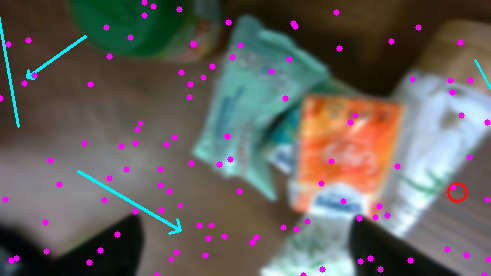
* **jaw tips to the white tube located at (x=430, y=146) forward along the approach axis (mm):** 48
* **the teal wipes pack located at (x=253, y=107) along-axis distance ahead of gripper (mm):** 83
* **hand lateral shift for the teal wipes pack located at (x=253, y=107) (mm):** right 6
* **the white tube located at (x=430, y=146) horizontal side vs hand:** right
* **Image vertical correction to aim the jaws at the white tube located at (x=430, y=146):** up
